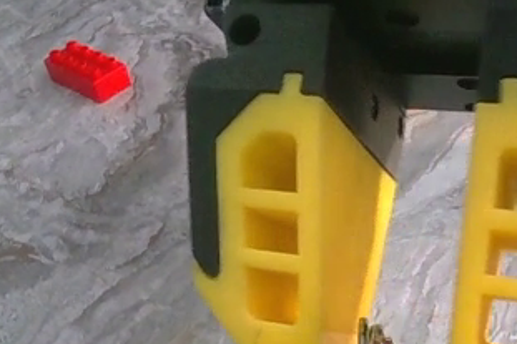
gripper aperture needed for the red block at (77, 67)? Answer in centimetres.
My estimate is 3.4 centimetres.
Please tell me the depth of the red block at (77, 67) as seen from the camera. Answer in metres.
0.496 metres, roughly.
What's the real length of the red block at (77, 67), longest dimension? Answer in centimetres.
Roughly 6.8 centimetres at its longest.
